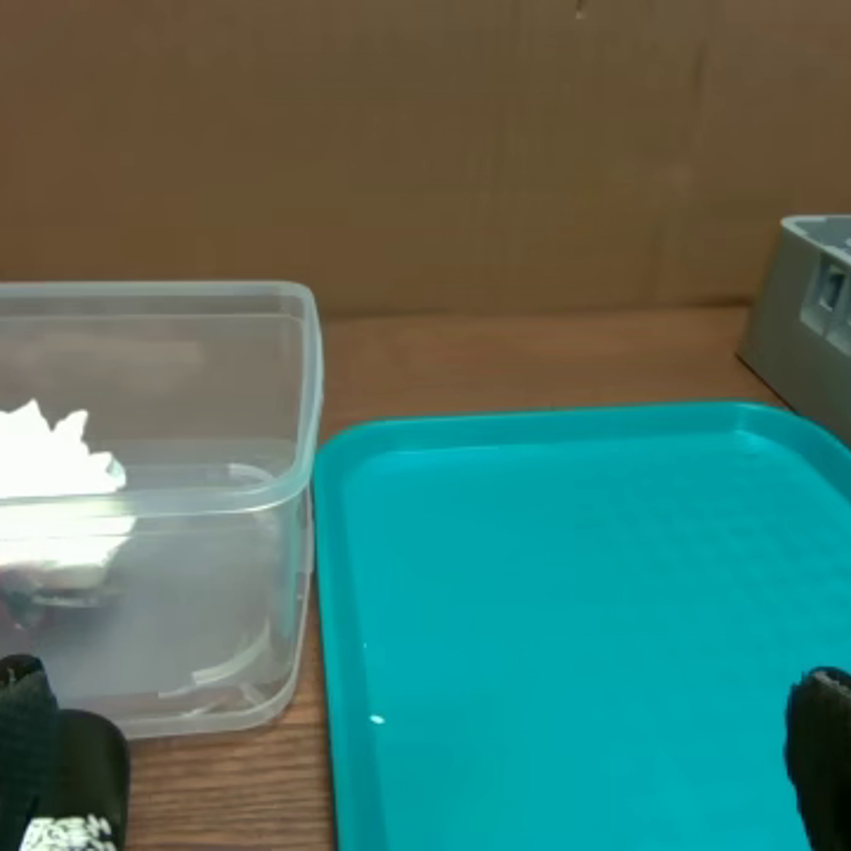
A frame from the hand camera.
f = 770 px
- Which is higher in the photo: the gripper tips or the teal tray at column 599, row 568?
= the teal tray at column 599, row 568
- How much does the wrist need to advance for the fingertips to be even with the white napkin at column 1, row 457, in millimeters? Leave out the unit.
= 216
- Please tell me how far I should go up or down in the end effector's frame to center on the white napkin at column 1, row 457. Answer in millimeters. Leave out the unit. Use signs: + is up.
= -83
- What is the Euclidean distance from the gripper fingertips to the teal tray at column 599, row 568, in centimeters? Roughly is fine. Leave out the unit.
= 28
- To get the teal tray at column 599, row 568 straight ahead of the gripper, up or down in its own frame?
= down
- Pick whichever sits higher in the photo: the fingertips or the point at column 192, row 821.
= the fingertips
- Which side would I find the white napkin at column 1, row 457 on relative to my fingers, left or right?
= left
